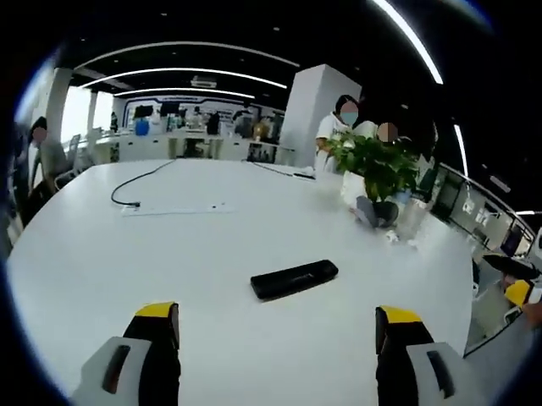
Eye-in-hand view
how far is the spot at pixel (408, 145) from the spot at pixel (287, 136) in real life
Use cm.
approx 311 centimeters

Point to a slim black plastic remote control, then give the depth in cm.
(294, 279), 26 centimeters

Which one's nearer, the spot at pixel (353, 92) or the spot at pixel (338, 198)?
The spot at pixel (338, 198).

